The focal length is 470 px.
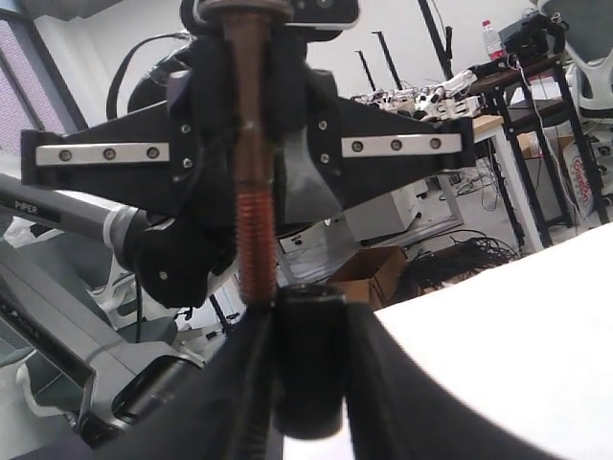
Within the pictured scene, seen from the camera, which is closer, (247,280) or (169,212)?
(247,280)

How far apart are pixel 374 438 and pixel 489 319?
21.20 inches

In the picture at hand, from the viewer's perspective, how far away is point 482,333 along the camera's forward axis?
1.798 feet

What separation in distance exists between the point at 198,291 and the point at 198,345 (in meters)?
2.62

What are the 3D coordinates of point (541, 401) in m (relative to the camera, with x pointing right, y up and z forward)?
(0.208, -0.172, 0.422)

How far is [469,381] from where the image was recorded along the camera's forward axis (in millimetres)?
483

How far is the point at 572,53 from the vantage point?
6.830 feet

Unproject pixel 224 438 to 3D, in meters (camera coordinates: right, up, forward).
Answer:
(-0.011, -0.031, 0.063)

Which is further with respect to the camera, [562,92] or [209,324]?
[209,324]

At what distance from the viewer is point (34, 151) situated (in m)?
0.17

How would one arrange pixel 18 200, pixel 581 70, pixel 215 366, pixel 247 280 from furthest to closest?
pixel 581 70 → pixel 18 200 → pixel 247 280 → pixel 215 366

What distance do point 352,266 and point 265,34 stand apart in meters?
2.19

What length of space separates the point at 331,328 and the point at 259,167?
40mm

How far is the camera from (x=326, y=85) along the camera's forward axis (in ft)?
0.56

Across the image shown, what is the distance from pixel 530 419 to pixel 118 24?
4.86m

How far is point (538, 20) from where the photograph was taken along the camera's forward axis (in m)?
1.78

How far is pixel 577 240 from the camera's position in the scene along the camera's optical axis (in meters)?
0.66

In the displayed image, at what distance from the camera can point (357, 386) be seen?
0.10 m

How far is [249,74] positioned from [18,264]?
0.42m

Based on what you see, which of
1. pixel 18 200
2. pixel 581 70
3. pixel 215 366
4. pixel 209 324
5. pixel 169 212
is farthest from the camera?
pixel 209 324

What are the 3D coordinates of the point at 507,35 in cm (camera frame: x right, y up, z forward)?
(79.8, 69.0, 189.9)

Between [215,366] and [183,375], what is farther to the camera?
[183,375]

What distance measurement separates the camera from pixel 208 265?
0.29 metres
